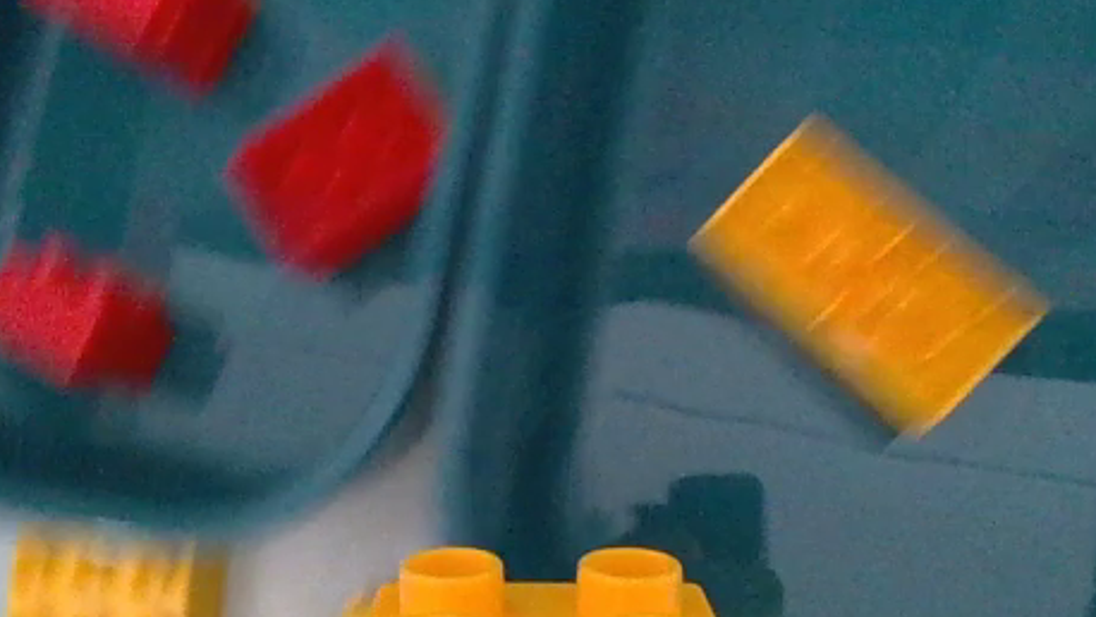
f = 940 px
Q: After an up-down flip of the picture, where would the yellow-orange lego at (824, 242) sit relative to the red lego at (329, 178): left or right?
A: right
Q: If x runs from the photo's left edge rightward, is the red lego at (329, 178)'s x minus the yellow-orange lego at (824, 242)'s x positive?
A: no
